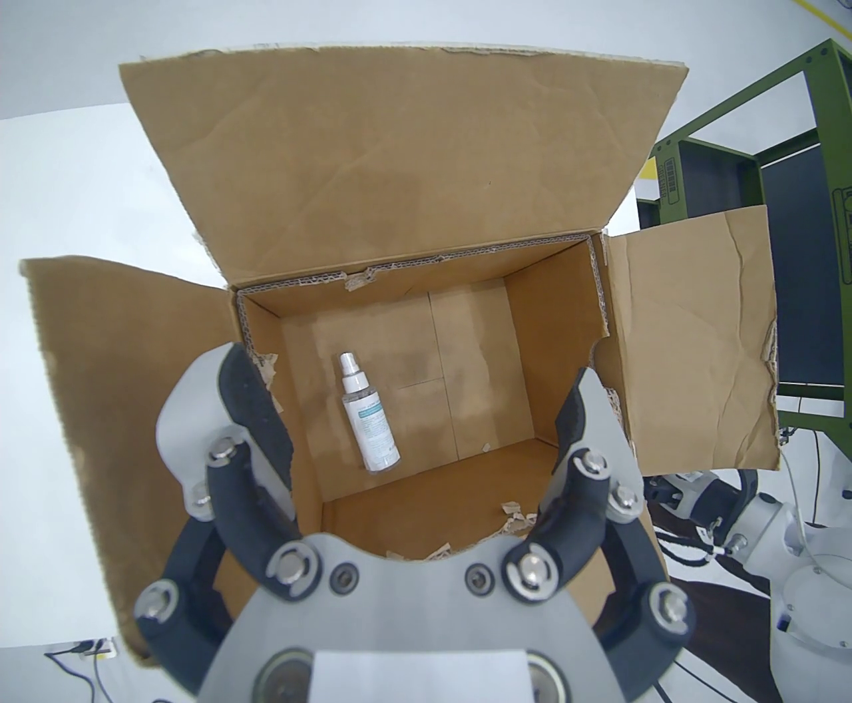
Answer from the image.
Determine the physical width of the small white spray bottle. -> Somewhere near 3.8 centimeters.
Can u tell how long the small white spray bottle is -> About 13.6 centimeters, I think.
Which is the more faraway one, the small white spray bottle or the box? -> The small white spray bottle.
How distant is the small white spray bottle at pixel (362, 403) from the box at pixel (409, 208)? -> Somewhere around 21.3 centimeters.
